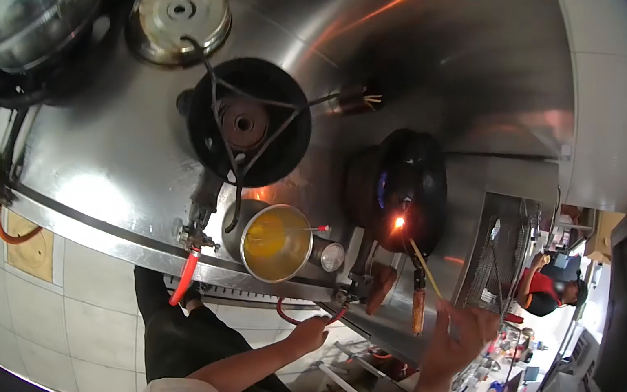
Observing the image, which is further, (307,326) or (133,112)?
(307,326)

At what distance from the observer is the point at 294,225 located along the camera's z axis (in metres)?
0.518

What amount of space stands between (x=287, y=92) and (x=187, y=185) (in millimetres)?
253

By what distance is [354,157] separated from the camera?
23.85 inches

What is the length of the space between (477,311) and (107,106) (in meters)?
0.645

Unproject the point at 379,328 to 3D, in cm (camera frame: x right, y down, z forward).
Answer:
(27.2, 52.9, 88.7)

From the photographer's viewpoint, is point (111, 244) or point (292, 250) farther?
point (292, 250)

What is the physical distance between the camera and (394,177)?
0.546 m

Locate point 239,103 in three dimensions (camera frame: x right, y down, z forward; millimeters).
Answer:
(-128, -163, 402)

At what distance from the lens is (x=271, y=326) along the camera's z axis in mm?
1169

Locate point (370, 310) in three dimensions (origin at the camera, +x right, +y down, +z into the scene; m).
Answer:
(0.187, 0.362, 0.728)

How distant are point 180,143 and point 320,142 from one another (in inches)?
12.51

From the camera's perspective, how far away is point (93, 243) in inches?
12.32

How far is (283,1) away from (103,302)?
5.433ft

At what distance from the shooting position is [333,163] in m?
0.596

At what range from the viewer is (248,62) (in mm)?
449

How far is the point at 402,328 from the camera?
0.859 metres

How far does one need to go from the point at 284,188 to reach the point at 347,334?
72.08 inches

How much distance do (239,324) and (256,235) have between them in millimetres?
875

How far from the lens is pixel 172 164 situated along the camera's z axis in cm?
40.7
